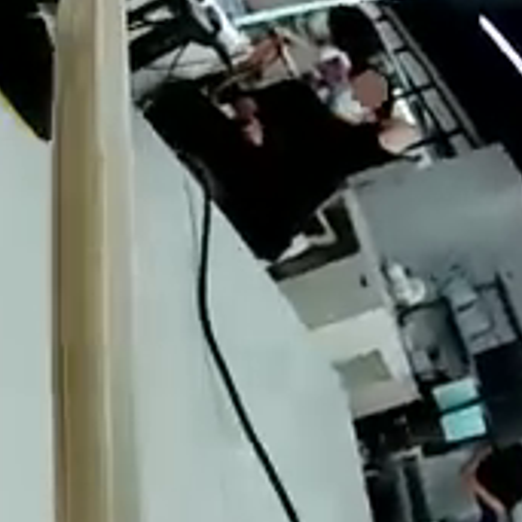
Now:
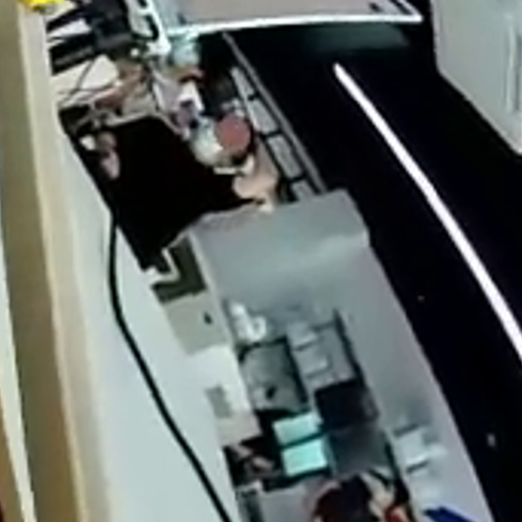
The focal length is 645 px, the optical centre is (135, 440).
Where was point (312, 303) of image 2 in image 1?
[472, 262]
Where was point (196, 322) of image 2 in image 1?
[351, 286]
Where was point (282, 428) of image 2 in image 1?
[441, 394]
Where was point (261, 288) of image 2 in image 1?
[419, 247]
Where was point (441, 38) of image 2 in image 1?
out of view
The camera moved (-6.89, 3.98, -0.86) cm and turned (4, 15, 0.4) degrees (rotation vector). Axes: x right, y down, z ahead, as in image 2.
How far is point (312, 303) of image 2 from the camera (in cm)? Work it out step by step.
Match in image 1: (472, 262)
Lens distortion: too large to triangulate
Depth ≈ 509.9 cm
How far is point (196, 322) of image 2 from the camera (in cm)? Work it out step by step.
Match in image 1: (351, 286)
Lens distortion: too large to triangulate
Depth ≈ 342.4 cm
